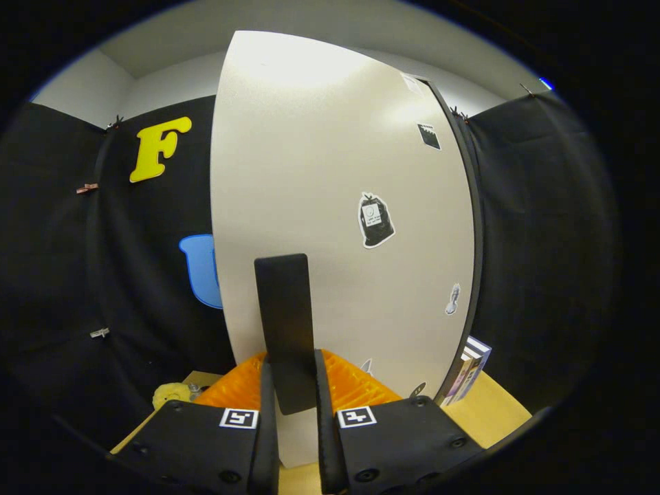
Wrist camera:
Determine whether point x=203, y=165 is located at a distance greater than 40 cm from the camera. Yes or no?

yes

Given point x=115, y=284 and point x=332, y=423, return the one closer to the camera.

point x=332, y=423

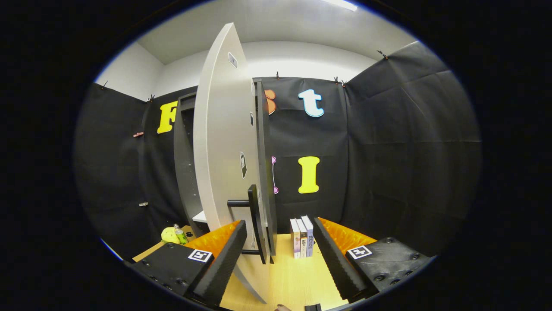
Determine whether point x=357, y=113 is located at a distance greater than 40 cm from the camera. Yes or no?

yes

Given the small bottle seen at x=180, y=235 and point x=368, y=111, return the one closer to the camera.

the small bottle seen at x=180, y=235

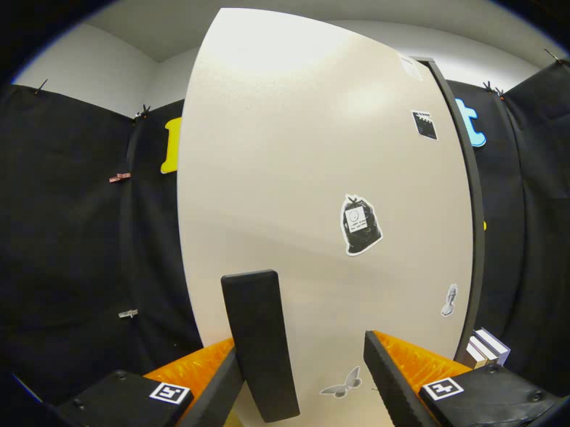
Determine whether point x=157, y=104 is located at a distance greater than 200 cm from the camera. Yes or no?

no

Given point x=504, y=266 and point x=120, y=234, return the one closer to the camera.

point x=504, y=266

